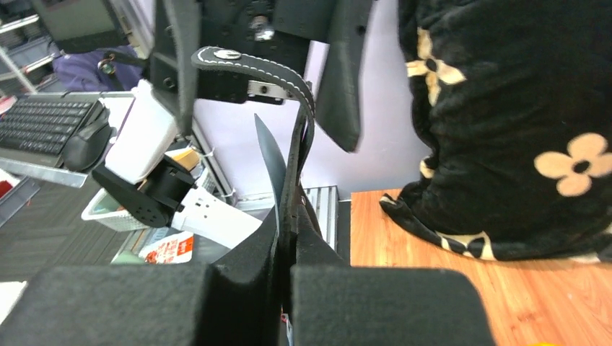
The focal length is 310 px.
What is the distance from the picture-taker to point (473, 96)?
44.8 cm

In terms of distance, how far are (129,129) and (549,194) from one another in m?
0.602

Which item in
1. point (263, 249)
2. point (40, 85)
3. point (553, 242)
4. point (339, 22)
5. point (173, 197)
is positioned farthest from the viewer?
point (40, 85)

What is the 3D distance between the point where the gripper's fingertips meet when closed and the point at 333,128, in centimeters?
6.4

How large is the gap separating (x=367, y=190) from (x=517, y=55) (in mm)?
483

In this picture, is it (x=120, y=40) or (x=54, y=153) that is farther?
(x=54, y=153)

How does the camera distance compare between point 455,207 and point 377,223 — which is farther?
point 377,223

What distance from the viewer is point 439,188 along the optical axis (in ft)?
1.928

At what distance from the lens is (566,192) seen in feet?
1.514

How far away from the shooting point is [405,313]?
0.030m

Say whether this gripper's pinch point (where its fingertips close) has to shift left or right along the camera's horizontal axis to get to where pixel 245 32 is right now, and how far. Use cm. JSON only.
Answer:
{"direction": "left", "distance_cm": 3.1}

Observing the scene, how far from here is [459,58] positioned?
441 mm

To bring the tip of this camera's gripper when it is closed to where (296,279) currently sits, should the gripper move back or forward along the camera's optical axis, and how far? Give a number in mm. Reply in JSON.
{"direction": "back", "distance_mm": 116}

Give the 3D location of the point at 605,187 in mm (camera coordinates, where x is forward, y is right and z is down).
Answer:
(458, 450, 25)

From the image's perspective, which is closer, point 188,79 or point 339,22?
point 188,79

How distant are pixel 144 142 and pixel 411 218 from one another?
0.528m

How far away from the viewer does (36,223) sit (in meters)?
2.567

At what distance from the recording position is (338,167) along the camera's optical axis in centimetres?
79.0

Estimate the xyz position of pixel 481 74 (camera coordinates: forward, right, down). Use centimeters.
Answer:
(42.5, 24.5, -13.3)

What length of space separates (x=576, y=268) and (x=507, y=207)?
0.170 m

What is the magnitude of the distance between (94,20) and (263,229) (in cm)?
55.7

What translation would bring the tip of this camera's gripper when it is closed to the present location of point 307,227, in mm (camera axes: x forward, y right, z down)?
(-39, 8, 0)

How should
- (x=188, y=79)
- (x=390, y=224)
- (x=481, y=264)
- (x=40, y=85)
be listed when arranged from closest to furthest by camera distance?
(x=188, y=79), (x=481, y=264), (x=390, y=224), (x=40, y=85)

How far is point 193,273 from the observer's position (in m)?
0.033

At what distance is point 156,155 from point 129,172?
2.23 inches

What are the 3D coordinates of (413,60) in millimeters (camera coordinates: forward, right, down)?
(539, 192, -192)

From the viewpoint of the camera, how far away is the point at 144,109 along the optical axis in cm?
35.3
